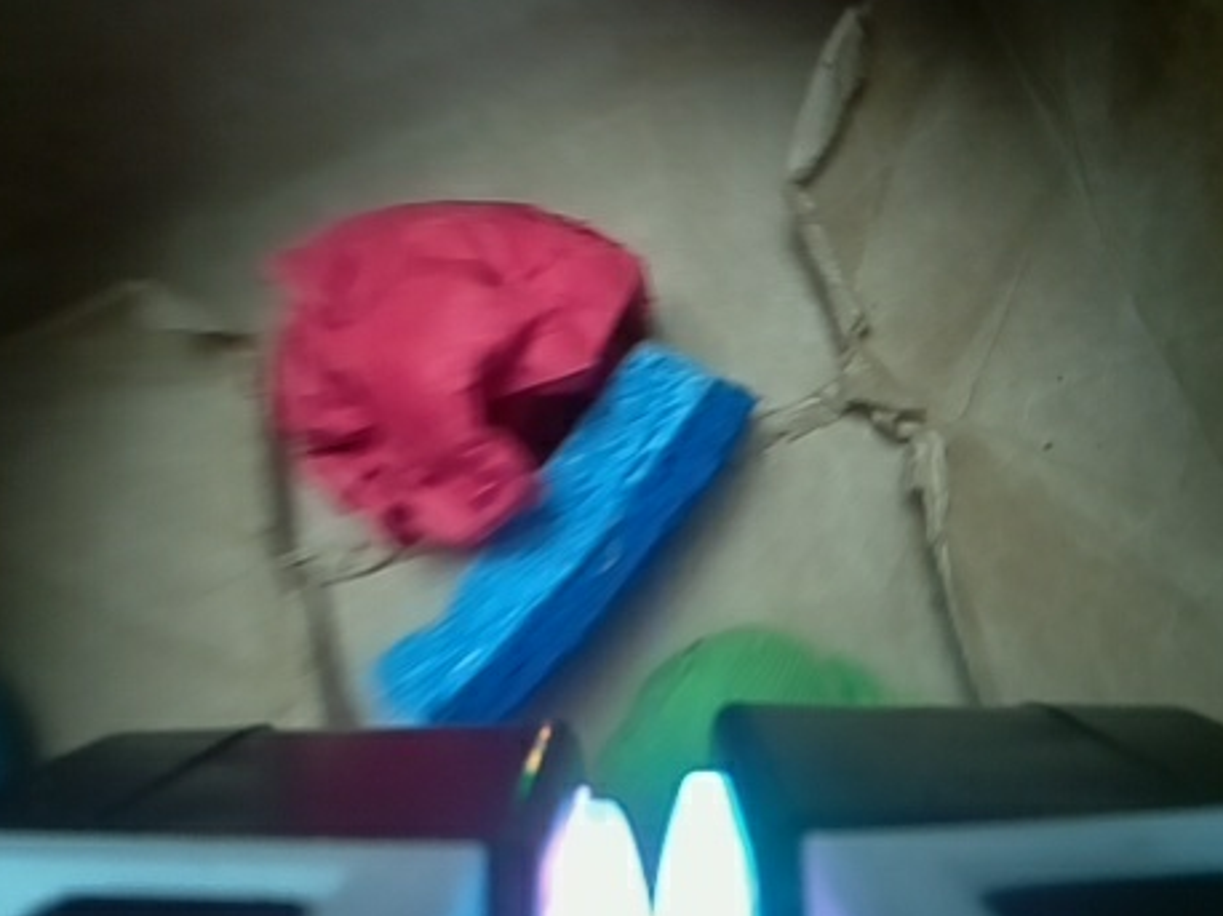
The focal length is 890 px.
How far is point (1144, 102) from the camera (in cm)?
14.6
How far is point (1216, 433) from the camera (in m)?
0.15
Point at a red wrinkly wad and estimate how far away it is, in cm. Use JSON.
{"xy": [449, 329], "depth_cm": 11.5}
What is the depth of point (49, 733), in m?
0.15
